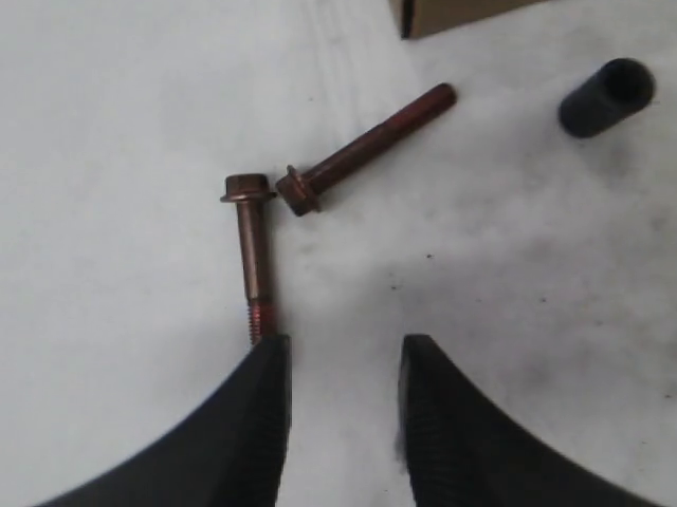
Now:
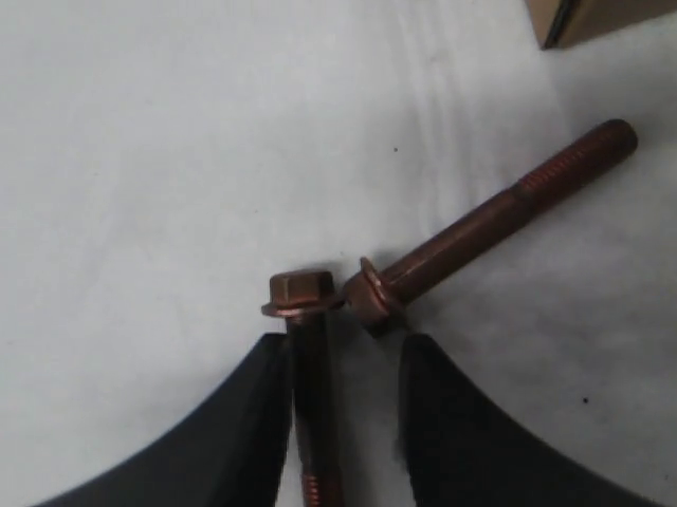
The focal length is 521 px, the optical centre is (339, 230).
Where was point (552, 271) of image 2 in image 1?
[408, 178]
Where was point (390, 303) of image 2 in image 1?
[308, 192]
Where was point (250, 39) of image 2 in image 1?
[208, 21]
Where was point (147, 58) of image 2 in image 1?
[130, 30]
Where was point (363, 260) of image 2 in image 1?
[289, 167]
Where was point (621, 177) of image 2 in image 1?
[448, 119]
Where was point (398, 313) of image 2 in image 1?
[313, 199]
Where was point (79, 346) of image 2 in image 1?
[75, 240]
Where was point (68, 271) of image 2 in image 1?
[65, 185]
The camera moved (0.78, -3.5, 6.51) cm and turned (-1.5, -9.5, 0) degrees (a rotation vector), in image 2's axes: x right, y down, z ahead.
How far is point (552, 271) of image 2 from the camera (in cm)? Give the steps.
Same point in image 1: (408, 178)
Lens distortion: small
With the camera's turn undone = (408, 178) rotated by (1.5, 9.5, 0) degrees = (499, 162)
Parallax in y = 162 - 271 = -109 px
Pixels from centre = 162 - 230 = -68 px
Depth = (focal length * move down - pixels from centre * move ahead) / parallax = (521 * (-3.5) - (-68) * 6.51) / (-109) = (-1823.5 - (-442.68)) / (-109) = -1380.82 / (-109) = 12.7 cm
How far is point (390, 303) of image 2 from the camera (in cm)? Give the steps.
Same point in image 1: (308, 192)
Lens distortion: small
With the camera's turn undone = (308, 192) rotated by (1.5, 9.5, 0) degrees = (395, 178)
Parallax in y = 178 - 303 = -125 px
Pixels from centre = 178 - 230 = -52 px
Depth = (focal length * move down - pixels from centre * move ahead) / parallax = (521 * (-3.5) - (-52) * 6.51) / (-125) = (-1823.5 - (-338.52)) / (-125) = -1484.98 / (-125) = 11.9 cm
